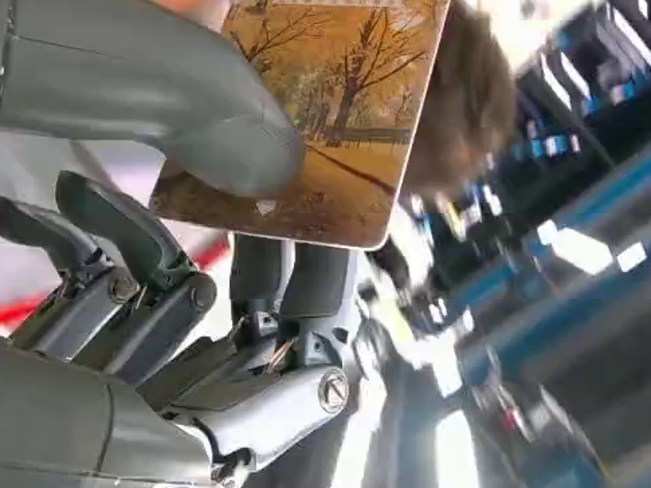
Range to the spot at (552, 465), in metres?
Approx. 2.128 m.
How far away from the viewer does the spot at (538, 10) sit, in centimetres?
Approx. 268.5 cm.
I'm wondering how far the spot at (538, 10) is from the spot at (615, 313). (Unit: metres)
Approx. 1.921 m.
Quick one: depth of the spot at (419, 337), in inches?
Approx. 83.7 in.
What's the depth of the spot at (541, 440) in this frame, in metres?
Approx. 2.137 m.
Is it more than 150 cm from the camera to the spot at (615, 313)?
Yes.
